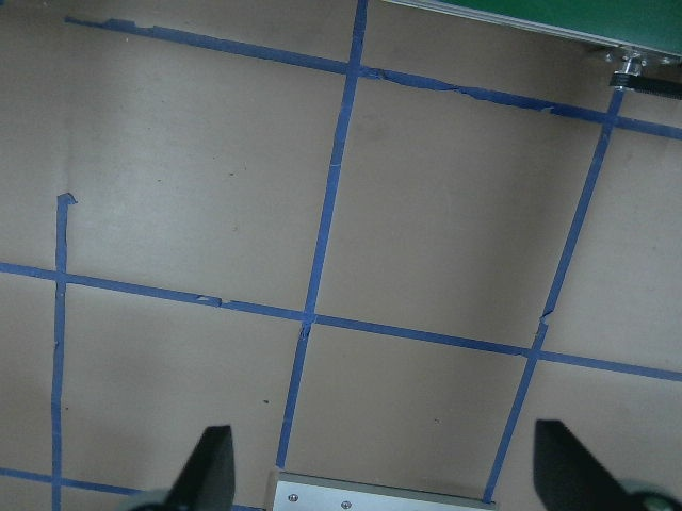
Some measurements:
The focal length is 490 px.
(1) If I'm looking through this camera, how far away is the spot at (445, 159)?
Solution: Maybe 0.457 metres.
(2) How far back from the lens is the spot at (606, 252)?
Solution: 0.485 metres.
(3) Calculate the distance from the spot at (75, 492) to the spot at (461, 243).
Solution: Just about 0.515 metres.
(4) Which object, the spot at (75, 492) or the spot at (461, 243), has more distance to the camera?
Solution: The spot at (75, 492) is further away.
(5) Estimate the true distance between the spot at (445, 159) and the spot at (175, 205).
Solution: About 0.258 metres.
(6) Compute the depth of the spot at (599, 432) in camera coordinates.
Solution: Approximately 0.544 metres.
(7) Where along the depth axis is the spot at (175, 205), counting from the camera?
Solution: Roughly 0.467 metres.
